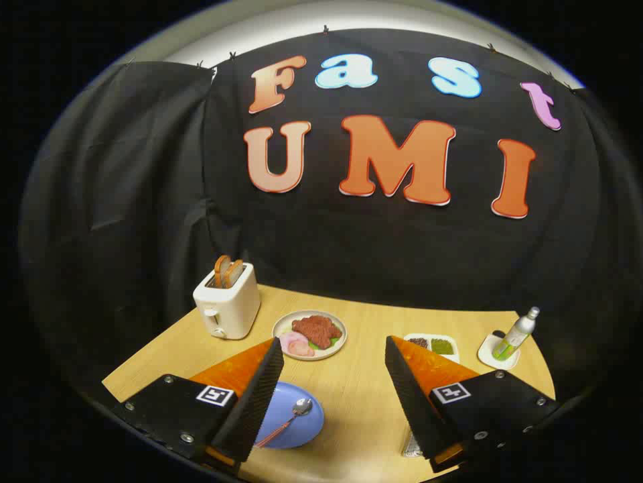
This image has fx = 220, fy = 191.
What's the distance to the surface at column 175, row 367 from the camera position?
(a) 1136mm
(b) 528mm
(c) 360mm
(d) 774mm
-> c
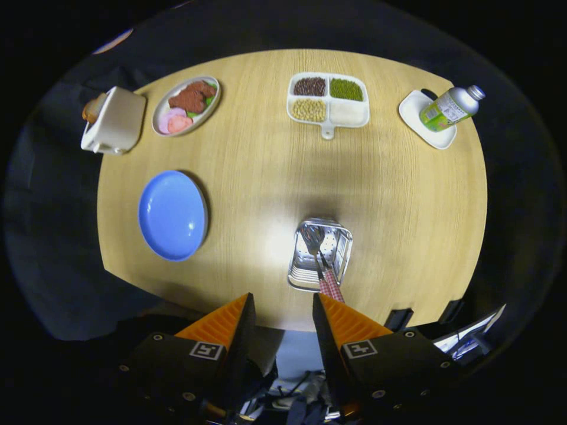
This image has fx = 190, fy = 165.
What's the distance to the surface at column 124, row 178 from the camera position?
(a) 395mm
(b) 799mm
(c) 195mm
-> a
